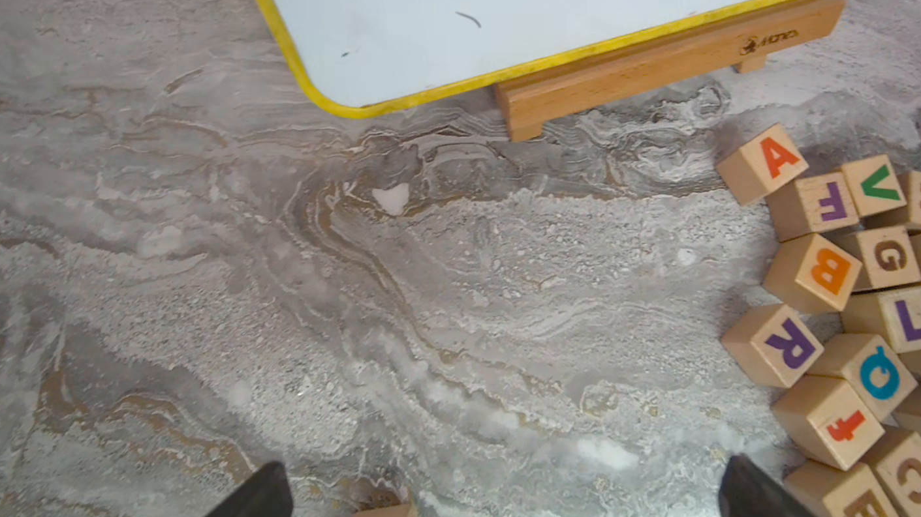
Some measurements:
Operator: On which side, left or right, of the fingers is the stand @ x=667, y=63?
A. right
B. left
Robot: A.
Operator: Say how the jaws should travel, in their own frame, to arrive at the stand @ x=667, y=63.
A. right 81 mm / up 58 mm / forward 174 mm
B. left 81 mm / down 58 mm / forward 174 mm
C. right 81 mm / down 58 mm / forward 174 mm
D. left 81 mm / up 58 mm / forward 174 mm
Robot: A.
